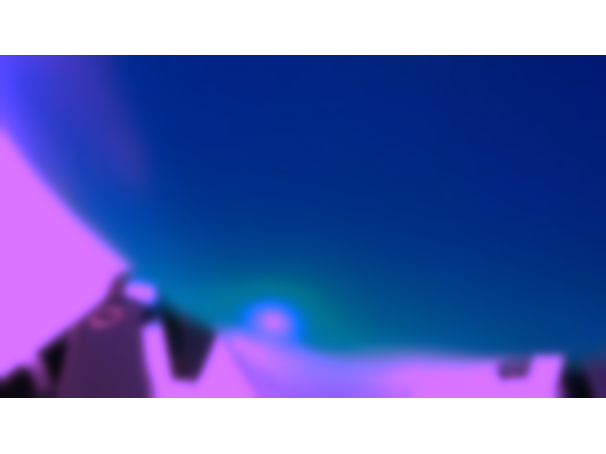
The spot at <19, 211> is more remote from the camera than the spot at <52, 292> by 4.5 cm.
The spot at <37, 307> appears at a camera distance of 18.3 cm.
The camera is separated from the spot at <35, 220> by 22.8 cm.
